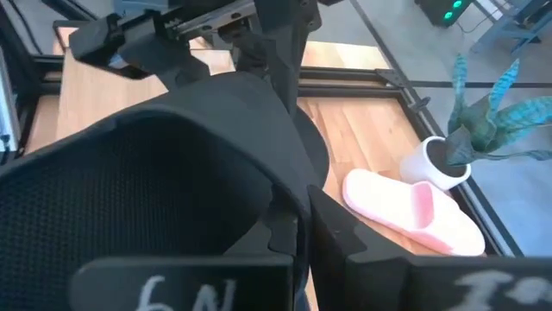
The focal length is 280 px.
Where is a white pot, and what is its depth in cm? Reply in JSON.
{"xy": [418, 169], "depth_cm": 50.2}
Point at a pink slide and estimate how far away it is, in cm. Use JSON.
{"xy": [410, 207], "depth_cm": 47.0}
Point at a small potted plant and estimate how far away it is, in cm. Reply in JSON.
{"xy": [486, 129], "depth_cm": 38.9}
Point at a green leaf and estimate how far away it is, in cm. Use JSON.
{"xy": [503, 85], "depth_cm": 41.0}
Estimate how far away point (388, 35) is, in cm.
275.7
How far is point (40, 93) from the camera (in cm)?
43.8
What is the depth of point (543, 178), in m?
2.17
